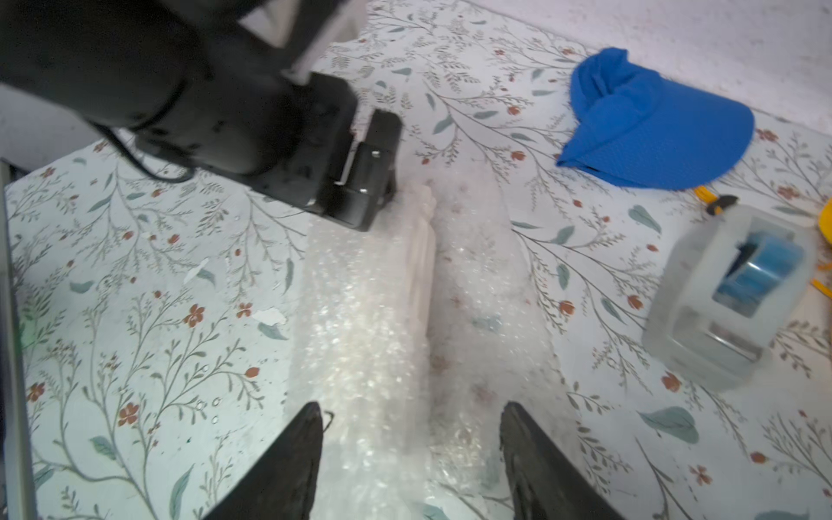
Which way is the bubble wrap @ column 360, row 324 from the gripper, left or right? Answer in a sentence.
I'd say left.
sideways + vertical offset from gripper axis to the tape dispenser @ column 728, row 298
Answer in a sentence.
Shift 210 mm to the right and 23 mm down.
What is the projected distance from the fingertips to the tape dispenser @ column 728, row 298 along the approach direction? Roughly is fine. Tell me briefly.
About 100 mm along the axis.
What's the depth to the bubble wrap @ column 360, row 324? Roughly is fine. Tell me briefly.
Somewhere near 175 mm.
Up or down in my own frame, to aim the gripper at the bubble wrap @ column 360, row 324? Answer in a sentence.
To aim directly at the bubble wrap @ column 360, row 324, the end effector must shift, in its own frame, down.
